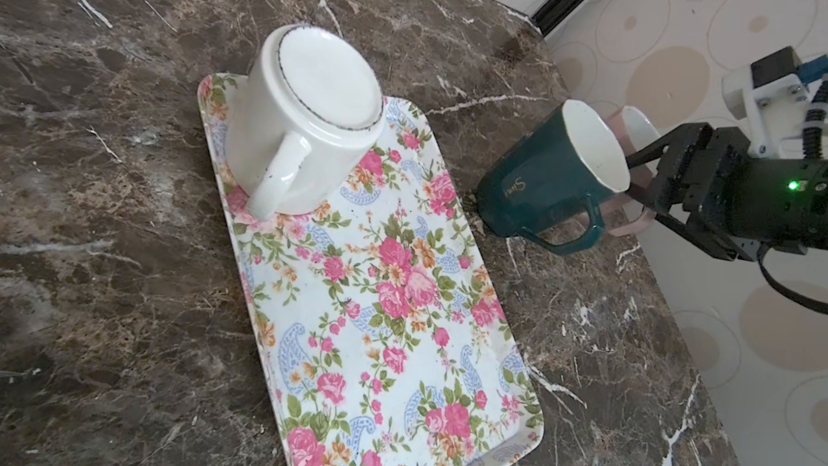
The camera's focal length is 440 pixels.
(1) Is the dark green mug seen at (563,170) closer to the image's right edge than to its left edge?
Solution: Yes.
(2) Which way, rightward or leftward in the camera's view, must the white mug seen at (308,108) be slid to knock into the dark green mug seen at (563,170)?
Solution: Rightward.
